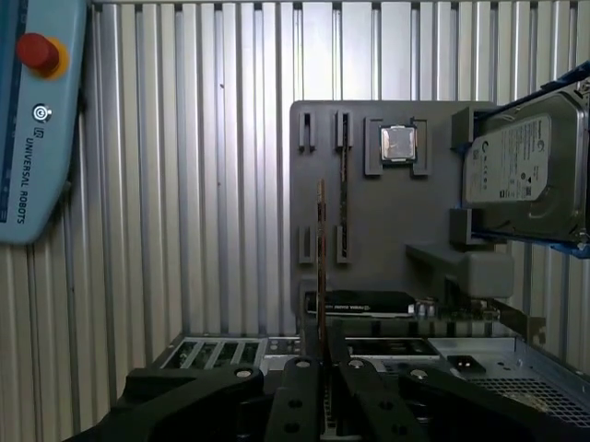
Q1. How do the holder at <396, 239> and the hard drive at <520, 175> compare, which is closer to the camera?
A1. It's the hard drive.

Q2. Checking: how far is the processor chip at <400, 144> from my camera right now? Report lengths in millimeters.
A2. Approximately 348 mm.

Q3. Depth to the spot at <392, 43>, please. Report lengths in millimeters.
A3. Somewhere near 361 mm.

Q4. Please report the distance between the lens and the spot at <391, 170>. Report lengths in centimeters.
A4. It's 36.1 cm away.

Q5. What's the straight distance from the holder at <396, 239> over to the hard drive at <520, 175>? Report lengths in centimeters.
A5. Around 12.7 cm.

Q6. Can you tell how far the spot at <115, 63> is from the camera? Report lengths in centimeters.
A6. 36.2 cm or so.

